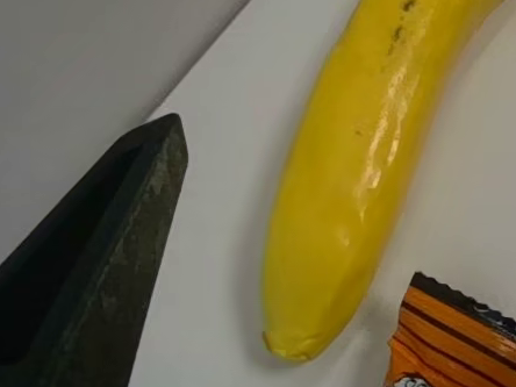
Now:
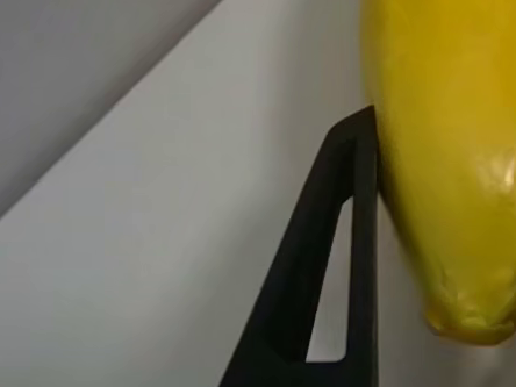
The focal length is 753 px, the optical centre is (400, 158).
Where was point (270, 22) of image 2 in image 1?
[201, 104]
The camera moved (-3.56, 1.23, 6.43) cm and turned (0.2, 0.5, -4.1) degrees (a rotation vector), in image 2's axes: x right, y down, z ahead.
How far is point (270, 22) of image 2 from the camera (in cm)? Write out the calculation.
Same point in image 1: (201, 104)
Lens distortion: small
Corrected for the turn = (201, 104) rotated by (-0.2, -0.5, 4.1) degrees = (198, 92)
Parallax in x = 198 - 270 = -72 px
Pixels from centre = 198 - 400 = -202 px
Depth = (focal length * move right - pixels from centre * move ahead) / parallax = (753 * (-3.56) - (-202) * 6.43) / (-72) = (-2680.68 - (-1298.86)) / (-72) = -1381.82 / (-72) = 19.2 cm
